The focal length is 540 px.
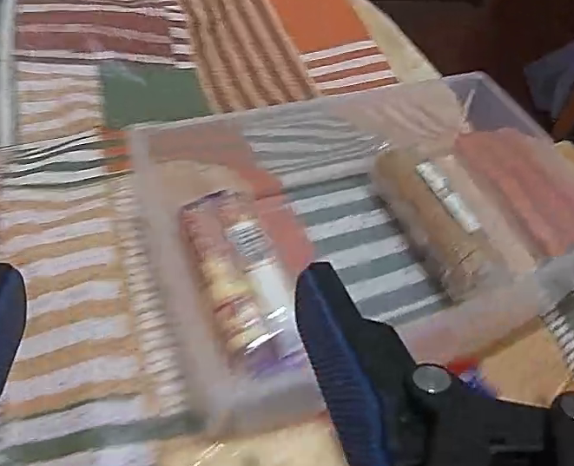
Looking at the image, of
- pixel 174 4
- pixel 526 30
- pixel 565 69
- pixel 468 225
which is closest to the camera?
pixel 468 225

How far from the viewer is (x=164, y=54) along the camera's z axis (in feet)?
1.829

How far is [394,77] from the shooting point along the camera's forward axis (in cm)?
60.1

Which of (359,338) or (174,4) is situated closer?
(359,338)

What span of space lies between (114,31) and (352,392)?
0.548 m

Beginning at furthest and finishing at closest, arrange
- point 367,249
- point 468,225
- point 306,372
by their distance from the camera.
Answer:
point 367,249 → point 468,225 → point 306,372

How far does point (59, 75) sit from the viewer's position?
0.484 meters

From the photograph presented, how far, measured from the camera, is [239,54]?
0.596 m

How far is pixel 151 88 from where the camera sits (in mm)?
521

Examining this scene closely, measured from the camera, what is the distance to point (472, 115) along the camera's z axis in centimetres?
38.0

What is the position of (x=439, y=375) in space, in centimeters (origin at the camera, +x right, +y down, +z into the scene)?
(2.6, 2.4, 8.4)

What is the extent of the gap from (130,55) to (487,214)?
1.298ft

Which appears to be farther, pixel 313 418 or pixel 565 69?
pixel 565 69

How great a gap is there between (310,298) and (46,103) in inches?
17.65

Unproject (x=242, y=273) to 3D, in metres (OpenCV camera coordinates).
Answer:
(-0.023, 0.022, 0.287)

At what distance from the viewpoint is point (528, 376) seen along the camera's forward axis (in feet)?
0.961

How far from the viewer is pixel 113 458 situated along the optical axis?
0.763 ft

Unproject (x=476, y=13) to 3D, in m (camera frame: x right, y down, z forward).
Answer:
(0.916, -0.946, 2.208)

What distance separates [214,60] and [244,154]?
302mm

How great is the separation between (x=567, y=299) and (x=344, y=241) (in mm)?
166

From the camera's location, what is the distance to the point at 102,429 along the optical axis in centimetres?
24.0

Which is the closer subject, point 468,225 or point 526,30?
point 468,225

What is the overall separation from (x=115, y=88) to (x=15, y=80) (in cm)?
10.4
